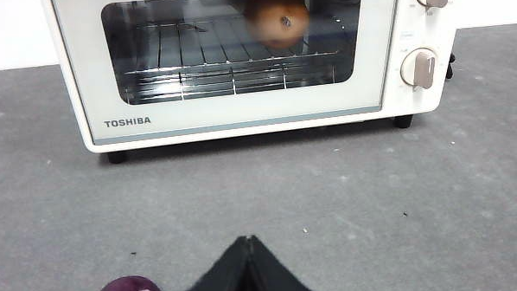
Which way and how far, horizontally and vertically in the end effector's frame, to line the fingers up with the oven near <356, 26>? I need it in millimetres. Move the gripper 99 mm to the right and 67 mm up.
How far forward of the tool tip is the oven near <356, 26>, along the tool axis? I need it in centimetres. Around 27.9 cm forward.
